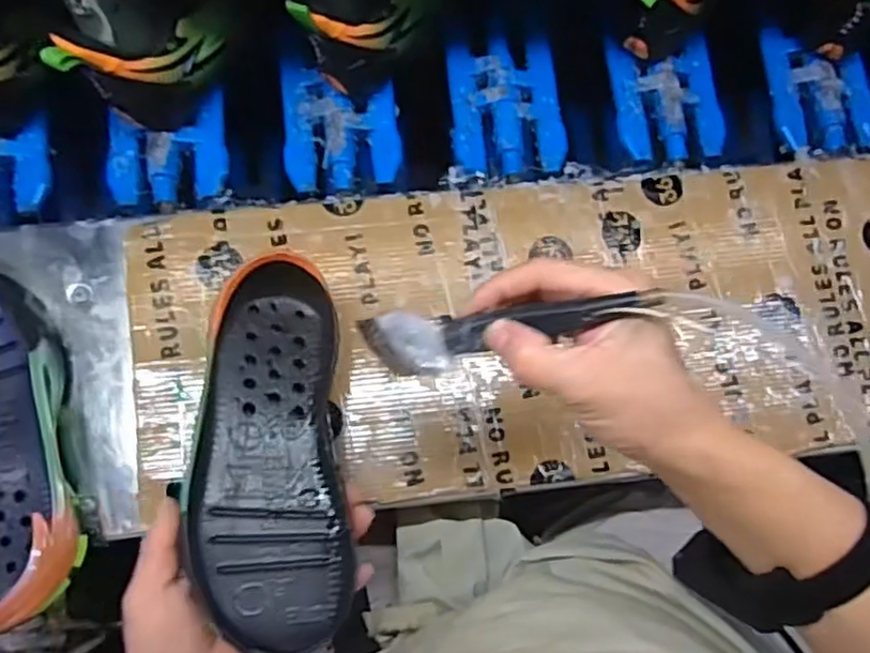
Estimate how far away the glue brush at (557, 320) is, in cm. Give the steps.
Edge pixels: (358, 328), (664, 301)
Physical size parallel to the image plane ≈ 15.2 cm
Apparent size = √((664 - 358)² + (328 - 301)²) = 307 px
Focal length ≈ 700 px
Depth = focal length × physical size / apparent size = 700 × 15.2 / 307 = 34.7 cm
